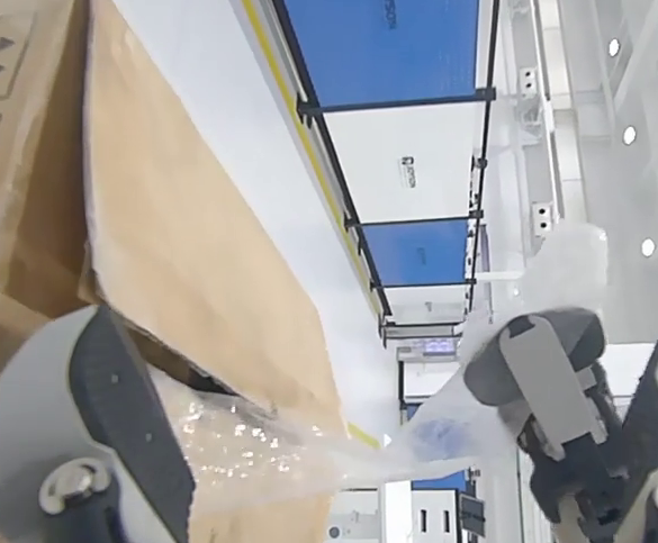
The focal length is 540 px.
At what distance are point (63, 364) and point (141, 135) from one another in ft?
0.405

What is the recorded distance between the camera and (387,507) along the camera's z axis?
5.234ft

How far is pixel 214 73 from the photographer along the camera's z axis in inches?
84.78

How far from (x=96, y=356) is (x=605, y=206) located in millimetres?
7443

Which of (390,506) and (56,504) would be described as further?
(390,506)

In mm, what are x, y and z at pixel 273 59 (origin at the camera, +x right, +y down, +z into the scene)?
(-266, -1043, 2777)

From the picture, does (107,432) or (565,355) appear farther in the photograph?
(565,355)

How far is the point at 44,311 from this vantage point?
15.5 cm

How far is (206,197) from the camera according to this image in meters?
0.251

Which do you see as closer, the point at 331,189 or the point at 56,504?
the point at 56,504

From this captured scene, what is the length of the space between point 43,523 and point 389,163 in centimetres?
361.4

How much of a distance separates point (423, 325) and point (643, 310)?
2.675m

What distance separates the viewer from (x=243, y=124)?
2.437 metres

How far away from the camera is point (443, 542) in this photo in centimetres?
282.3

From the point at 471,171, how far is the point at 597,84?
4.687 metres

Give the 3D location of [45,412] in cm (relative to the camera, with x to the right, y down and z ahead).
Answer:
(-4.6, 2.3, 8.9)

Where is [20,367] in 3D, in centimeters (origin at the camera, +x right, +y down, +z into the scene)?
(-5.3, 1.7, 9.6)

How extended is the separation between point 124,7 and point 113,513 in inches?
70.61

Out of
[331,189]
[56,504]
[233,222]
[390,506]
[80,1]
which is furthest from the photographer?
[331,189]

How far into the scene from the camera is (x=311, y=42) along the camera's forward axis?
9.126 feet

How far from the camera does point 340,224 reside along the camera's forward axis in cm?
418.0

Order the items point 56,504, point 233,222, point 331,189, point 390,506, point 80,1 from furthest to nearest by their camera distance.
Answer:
point 331,189, point 390,506, point 233,222, point 80,1, point 56,504

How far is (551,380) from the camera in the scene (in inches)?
7.51
